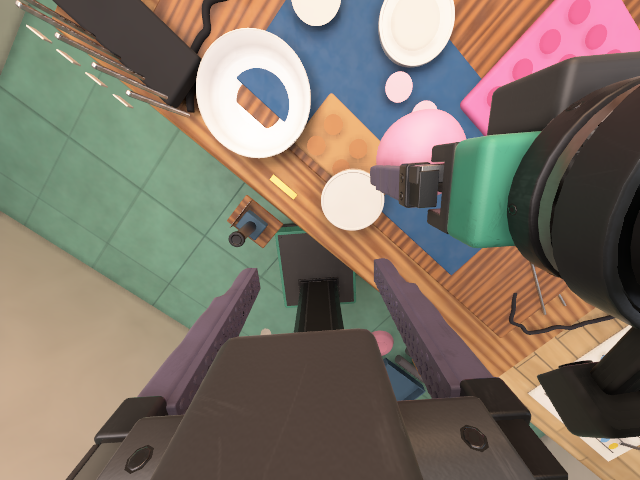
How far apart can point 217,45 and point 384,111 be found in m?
0.374

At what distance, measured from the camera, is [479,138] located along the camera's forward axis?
0.265ft

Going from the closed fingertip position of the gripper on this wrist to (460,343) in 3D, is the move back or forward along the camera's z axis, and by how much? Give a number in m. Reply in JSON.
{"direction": "back", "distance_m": 0.083}

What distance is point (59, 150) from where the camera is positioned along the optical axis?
4.161 feet

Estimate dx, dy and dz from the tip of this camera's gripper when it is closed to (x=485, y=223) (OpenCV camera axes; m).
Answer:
(0.061, -0.030, -0.083)

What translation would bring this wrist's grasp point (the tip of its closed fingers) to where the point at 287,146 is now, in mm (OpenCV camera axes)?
(-70, -233, 358)

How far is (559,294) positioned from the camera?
2.316 feet

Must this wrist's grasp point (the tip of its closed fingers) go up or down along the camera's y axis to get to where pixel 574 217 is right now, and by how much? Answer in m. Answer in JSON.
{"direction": "up", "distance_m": 0.030}

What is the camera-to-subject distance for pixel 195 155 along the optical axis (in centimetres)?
128.0

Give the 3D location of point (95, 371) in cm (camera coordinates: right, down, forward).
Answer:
(-106.6, 62.4, 111.7)

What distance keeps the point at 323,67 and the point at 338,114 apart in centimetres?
10.0

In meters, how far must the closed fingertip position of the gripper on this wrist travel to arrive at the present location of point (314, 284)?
1.053

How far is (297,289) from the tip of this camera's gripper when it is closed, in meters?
1.127

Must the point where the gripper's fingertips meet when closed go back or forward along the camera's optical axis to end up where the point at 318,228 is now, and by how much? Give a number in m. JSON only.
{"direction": "forward", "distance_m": 0.478}

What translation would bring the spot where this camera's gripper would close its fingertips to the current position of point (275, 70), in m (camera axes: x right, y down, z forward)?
(-0.095, -0.398, 0.352)

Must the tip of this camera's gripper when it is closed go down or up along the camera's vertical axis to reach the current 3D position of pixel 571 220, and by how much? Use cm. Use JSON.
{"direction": "up", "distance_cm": 2.9}

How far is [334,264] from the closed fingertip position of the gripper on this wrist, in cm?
106.0

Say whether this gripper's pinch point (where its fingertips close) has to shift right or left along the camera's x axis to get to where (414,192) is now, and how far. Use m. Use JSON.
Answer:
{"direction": "right", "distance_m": 0.048}

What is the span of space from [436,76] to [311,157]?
1.080 ft

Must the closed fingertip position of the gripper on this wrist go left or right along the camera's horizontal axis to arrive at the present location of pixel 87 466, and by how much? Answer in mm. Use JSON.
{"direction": "left", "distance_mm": 51}
